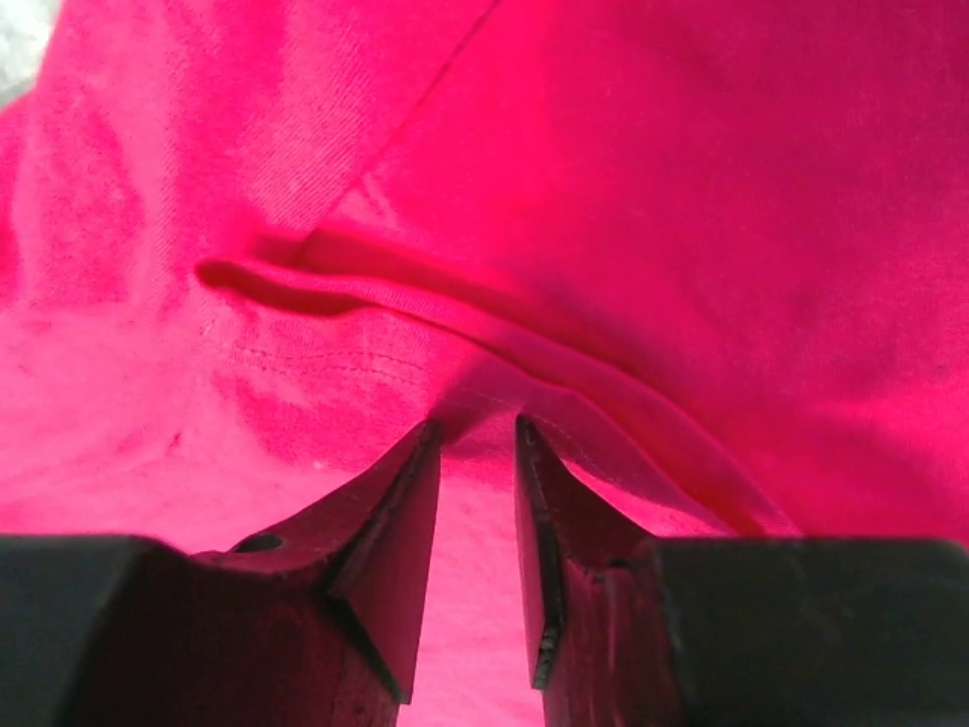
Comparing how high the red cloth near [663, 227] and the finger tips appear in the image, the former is higher.
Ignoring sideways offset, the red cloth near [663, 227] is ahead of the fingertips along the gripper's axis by 0.2 inches.
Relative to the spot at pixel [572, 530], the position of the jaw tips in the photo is higher.
